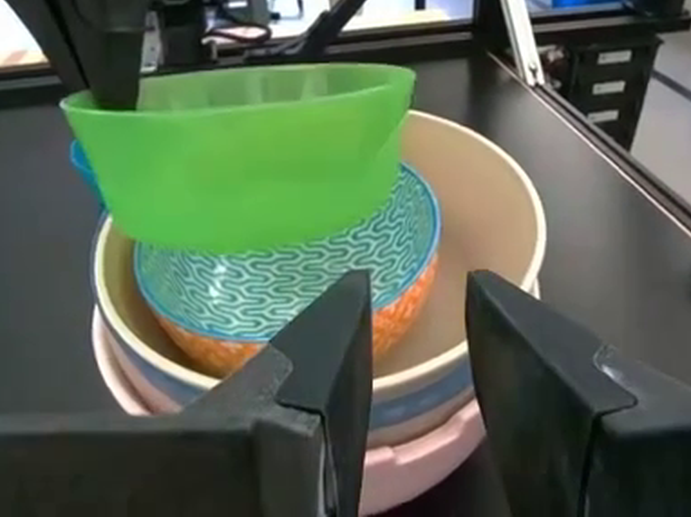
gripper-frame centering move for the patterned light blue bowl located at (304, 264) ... Left by 2.9cm / down by 2.8cm
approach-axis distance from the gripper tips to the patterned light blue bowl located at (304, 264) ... 7.0cm
